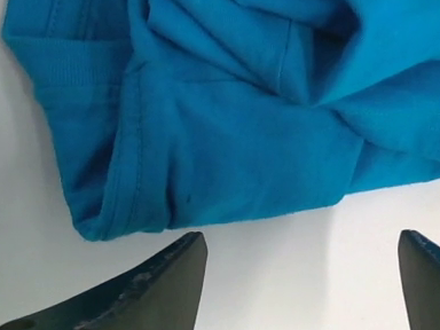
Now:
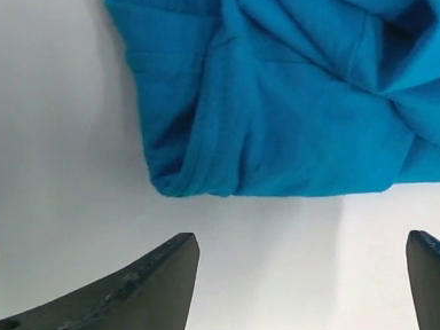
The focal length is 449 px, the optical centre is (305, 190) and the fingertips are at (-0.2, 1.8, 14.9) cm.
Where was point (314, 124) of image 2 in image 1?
[248, 144]
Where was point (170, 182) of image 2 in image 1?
[91, 226]
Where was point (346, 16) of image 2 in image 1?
[268, 27]
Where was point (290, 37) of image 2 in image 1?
[210, 54]
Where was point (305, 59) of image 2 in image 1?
[231, 75]
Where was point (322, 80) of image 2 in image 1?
[252, 97]
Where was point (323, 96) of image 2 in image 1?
[255, 114]
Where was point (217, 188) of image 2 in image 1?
[146, 225]
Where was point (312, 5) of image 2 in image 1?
[229, 18]
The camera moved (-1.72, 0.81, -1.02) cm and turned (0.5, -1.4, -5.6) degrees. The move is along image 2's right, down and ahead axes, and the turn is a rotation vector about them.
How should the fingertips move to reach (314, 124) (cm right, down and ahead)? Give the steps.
In image 1: (248, 144)
Lens distortion: small
Without the rotation = (248, 144) rotated by (-0.5, 1.4, 5.6) degrees = (264, 143)
Disparity in x = 264 − 314 = -50 px
Pixels from centre = 264 − 305 = -41 px
Depth = (focal length × move right − pixels from centre × move ahead) ÷ disparity = (449 × (-1.72) − (-41) × (-1.02)) ÷ (-50) = (-772.28 − 41.82) ÷ (-50) = -814.1 ÷ (-50) = 16.3 cm
Right of the camera = (x − centre x) × depth ÷ focal length = (314 − 305) × 16.3 ÷ 449 = 0.3 cm
Down from the camera = (y − centre y) × depth ÷ focal length = (124 − 190) × 16.3 ÷ 449 = -2.4 cm
Offset = (right, down, depth) − fingertips = (0.3, -2.4, 16.3) − (-0.2, 1.8, 14.9) = (0.5, -4.2, 1.4) cm
Between the fingers? no
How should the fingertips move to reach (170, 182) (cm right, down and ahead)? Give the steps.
In image 1: (91, 226)
Lens distortion: small
Without the rotation = (91, 226) rotated by (-0.5, 1.4, 5.6) degrees = (102, 209)
Disparity in x = 102 − 170 = -68 px
Pixels from centre = 102 − 305 = -203 px
Depth = (focal length × move right − pixels from centre × move ahead) ÷ disparity = (449 × (-1.72) − (-203) × (-1.02)) ÷ (-68) = (-772.28 − 207.06) ÷ (-68) = -979.34 ÷ (-68) = 14.4 cm
Right of the camera = (x − centre x) × depth ÷ focal length = (170 − 305) × 14.4 ÷ 449 = -4.3 cm
Down from the camera = (y − centre y) × depth ÷ focal length = (182 − 190) × 14.4 ÷ 449 = -0.3 cm
Offset = (right, down, depth) − fingertips = (-4.3, -0.3, 14.4) − (-0.2, 1.8, 14.9) = (-4.1, -2.1, -0.5) cm
Between the fingers? maybe
